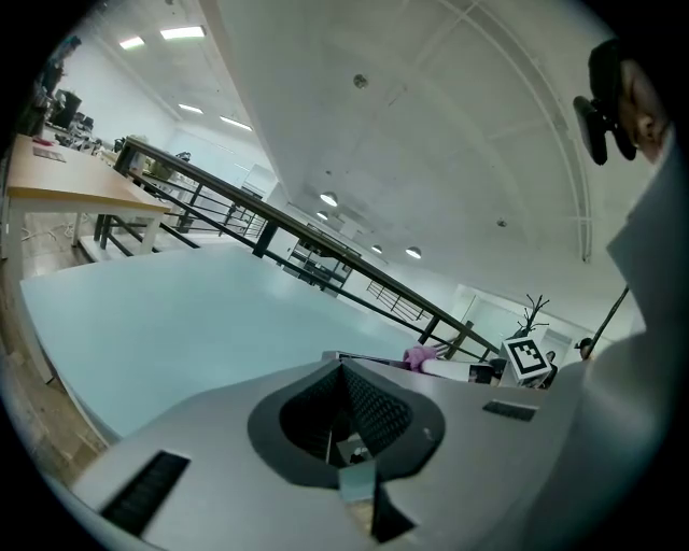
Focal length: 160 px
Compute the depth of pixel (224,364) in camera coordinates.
Approximately 0.18 meters.
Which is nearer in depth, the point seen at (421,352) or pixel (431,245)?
The point seen at (421,352).
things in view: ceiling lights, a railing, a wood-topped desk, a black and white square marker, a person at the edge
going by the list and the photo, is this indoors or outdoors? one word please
indoors
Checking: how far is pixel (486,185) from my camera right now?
Approximately 2.12 meters.
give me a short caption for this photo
fisheye view of a bright, white-walled workspace
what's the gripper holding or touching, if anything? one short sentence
i can't clearly see it holding anything.
